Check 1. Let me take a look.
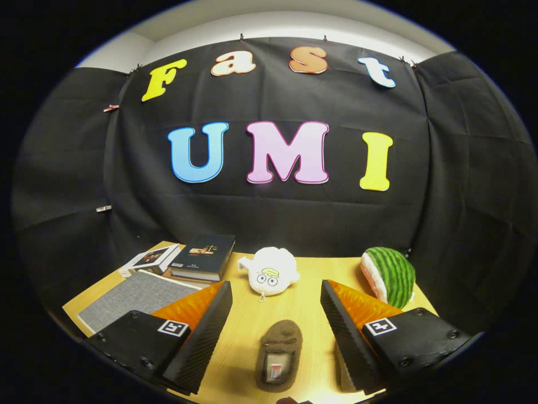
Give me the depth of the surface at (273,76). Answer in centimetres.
73.4 cm.

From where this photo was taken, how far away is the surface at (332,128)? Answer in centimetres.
76.3 cm.

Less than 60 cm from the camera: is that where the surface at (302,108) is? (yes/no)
No.

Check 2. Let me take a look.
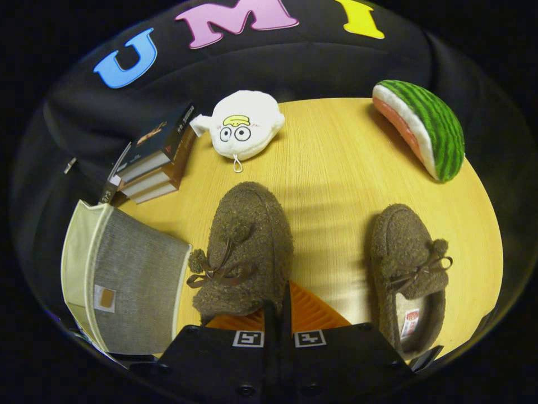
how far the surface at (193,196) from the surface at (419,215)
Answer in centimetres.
42.7 cm.

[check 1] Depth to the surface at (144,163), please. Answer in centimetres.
88.3 cm.

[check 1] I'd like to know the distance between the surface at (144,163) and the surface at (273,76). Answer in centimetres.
89.3 cm.

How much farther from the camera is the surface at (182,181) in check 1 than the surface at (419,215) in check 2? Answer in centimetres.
69.1 cm.

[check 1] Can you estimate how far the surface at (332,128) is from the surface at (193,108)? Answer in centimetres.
72.2 cm.

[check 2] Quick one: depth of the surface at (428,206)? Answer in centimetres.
21.4 cm.

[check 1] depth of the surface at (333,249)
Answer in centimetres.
87.0 cm.

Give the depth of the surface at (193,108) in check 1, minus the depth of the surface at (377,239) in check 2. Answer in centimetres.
62.7 cm.

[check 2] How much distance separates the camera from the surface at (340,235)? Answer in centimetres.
23.9 cm.

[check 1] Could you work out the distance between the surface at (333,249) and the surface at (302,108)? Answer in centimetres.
81.1 cm.

